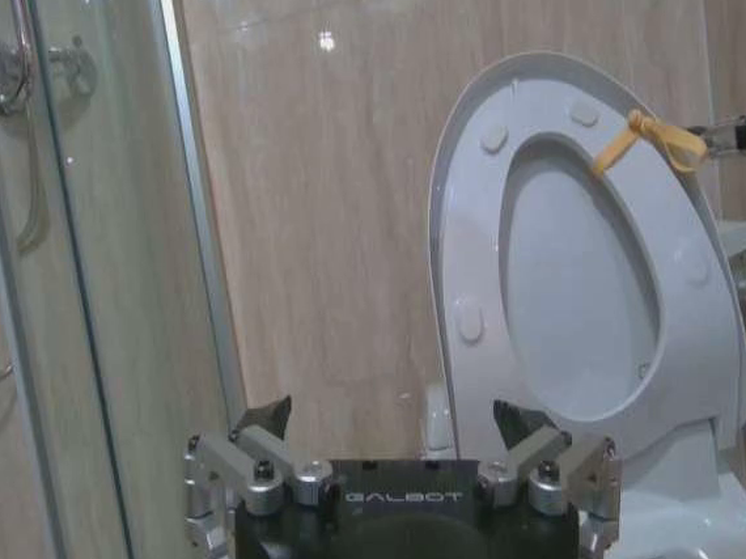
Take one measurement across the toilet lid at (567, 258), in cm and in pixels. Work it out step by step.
Actual size ≈ 35.6 cm
Edge pixels: (432, 278), (716, 237)
Size in pixels = sqrt((716 - 432)^2 + (278 - 237)^2) = 287 px
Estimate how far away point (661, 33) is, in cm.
83.0
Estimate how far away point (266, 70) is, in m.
0.84
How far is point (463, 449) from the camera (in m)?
0.55
